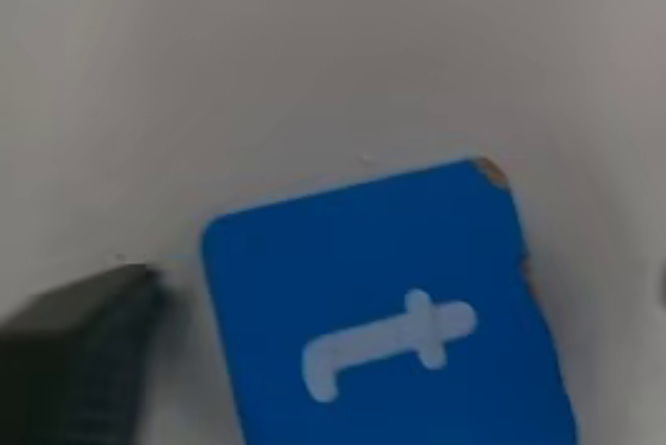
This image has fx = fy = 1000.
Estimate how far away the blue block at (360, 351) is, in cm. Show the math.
Actual size ≈ 3.0 cm
Edges: (231, 384), (536, 308)
Apparent size = √((536 - 231)² + (384 - 308)²) = 314 px
Depth = focal length · actual size / apparent size = 1000 · 3.0 / 314 = 9.6 cm
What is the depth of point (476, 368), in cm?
9.6
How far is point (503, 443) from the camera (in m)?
0.095
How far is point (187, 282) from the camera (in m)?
0.107
